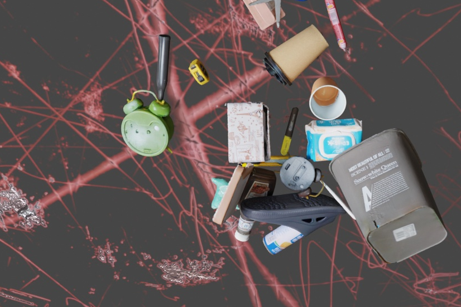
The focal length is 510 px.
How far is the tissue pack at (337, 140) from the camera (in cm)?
121.1
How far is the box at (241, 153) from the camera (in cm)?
113.5
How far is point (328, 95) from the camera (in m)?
1.10
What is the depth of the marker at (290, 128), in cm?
123.0
